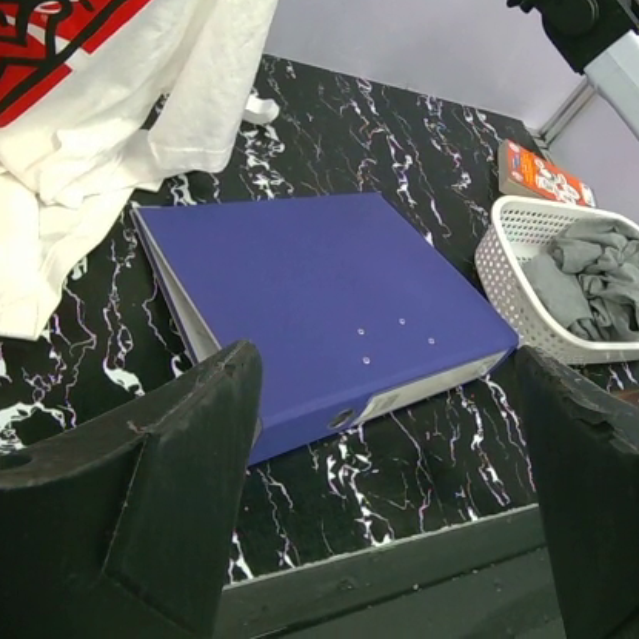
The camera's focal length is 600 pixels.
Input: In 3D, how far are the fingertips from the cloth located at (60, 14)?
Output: Approx. 434 mm
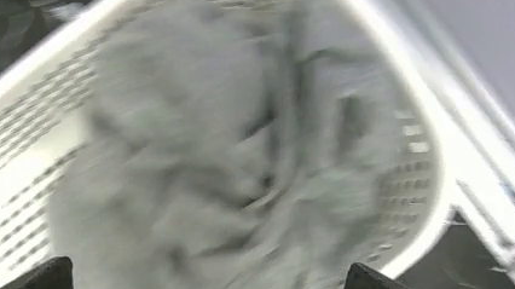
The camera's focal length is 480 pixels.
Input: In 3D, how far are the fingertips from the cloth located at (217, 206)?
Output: Approx. 115 mm
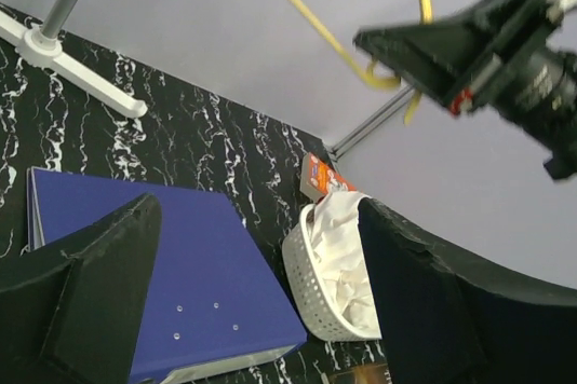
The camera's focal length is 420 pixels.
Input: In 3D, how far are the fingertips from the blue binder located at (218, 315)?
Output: Approx. 398 mm
